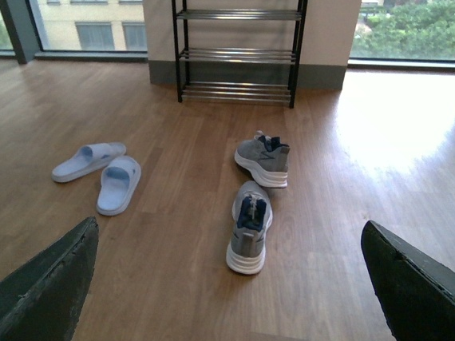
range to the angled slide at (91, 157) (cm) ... 97.3
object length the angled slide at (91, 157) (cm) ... 23.0
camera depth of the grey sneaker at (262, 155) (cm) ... 90.8
